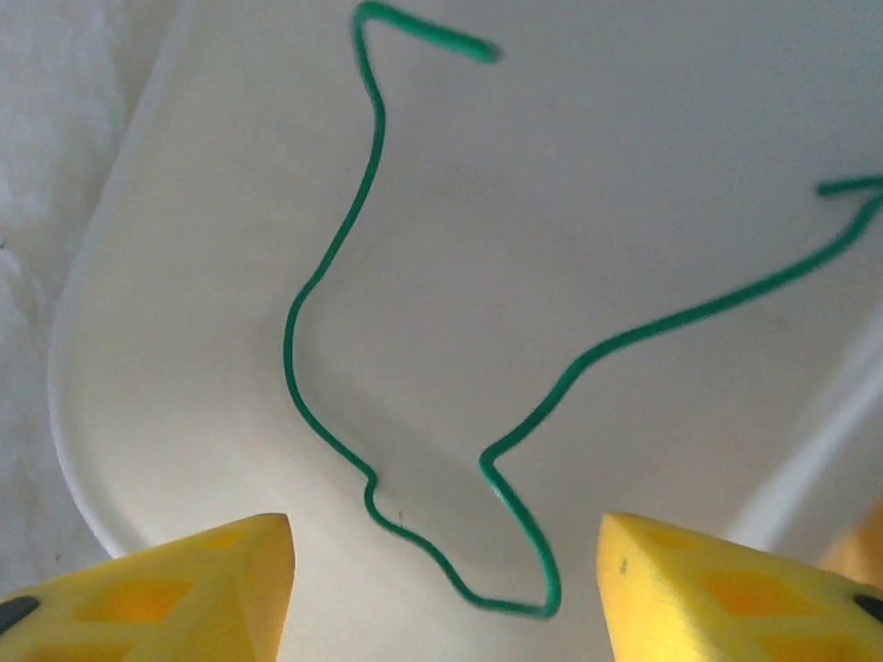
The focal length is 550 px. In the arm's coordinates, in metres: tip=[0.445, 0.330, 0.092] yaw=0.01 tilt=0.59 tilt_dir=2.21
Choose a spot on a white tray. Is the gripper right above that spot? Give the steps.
White tray: at (574, 189)
Where the gripper would land: (533, 458)
Offset right in the image ≈ 0.013 m
Offset up in the image ≈ 0.077 m
Image right, in the arm's axes = (cos(yaw), sin(yaw)) = (cos(0.01), sin(0.01)) = (1.000, 0.010)
Image up, in the arm's axes = (-sin(yaw), cos(yaw)) = (-0.010, 1.000)
Move = offset right × image right + offset up × image up = 0.013 × (1.000, 0.010) + 0.077 × (-0.010, 1.000) = (0.012, 0.077) m
Goal = tip + move = (0.445, 0.330) + (0.012, 0.077) = (0.457, 0.407) m
Distance to move = √(0.012² + 0.077²) = 0.078 m
Lined up (within 0.02 m)? 0.078 ≥ 0.02, so no
